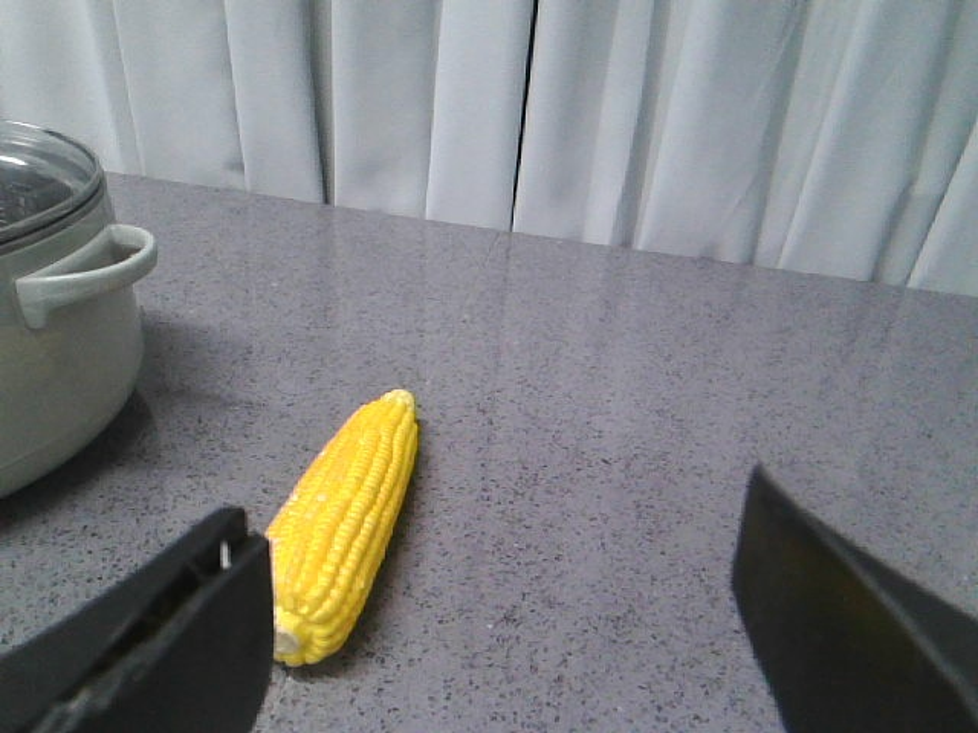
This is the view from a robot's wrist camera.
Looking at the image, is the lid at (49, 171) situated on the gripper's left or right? For the lid at (49, 171), it's left.
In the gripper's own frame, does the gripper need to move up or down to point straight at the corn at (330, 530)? The gripper should go down.
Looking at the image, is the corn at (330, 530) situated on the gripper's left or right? For the corn at (330, 530), it's left.
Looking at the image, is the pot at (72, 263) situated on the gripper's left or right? For the pot at (72, 263), it's left.
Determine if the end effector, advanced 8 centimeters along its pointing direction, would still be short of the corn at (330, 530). Yep
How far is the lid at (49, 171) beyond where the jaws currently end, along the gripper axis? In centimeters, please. 33.2 centimeters or so.
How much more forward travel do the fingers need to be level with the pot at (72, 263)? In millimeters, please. Around 238 millimeters to go.
